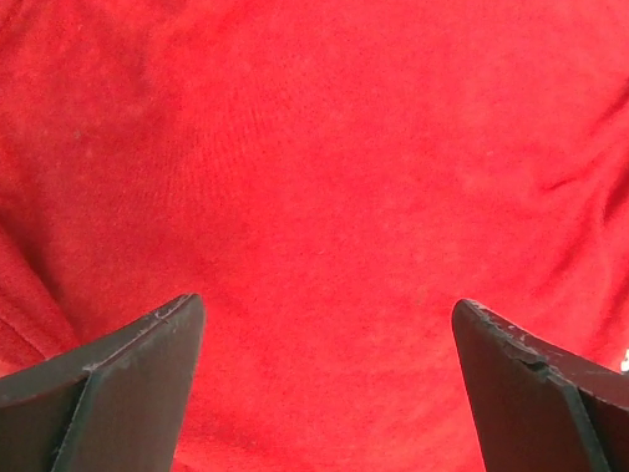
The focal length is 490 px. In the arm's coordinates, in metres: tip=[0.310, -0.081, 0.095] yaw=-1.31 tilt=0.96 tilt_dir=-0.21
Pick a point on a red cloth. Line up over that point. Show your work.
Red cloth: at (339, 142)
Where the gripper would land: (229, 284)
Offset right in the picture ≈ 0.058 m
Offset up in the picture ≈ 0.069 m
Picture right, in the arm's axes = (cos(yaw), sin(yaw)) = (cos(-1.31), sin(-1.31)) = (0.258, -0.966)
Picture up, in the arm's axes = (-sin(yaw), cos(yaw)) = (0.966, 0.258)
Move = offset right · picture right + offset up · picture up = 0.058 · (0.258, -0.966) + 0.069 · (0.966, 0.258) = (0.082, -0.038) m
New position = tip + move = (0.310, -0.081) + (0.082, -0.038) = (0.392, -0.119) m
Length of the move = √(0.082² + (-0.038)²) = 0.090 m
Lined up before the move (within 0.02 m)? 0.090 ≥ 0.02, so no
